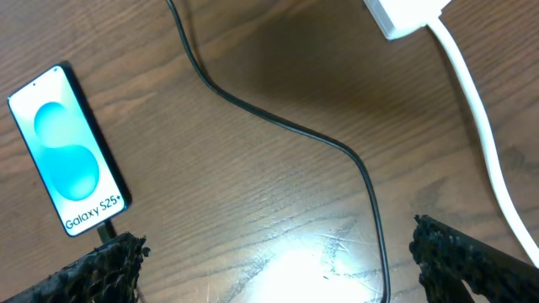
I need to center on the phone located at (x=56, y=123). Shift left or right? -> Confirmed: left.
Am I, at my fingertips, closer than 30 cm to the white adapter located at (x=401, y=16)? Reply YES or NO. -> YES
Along the approach axis only, how far from the fingertips to the phone? -> Still 17.5 cm.
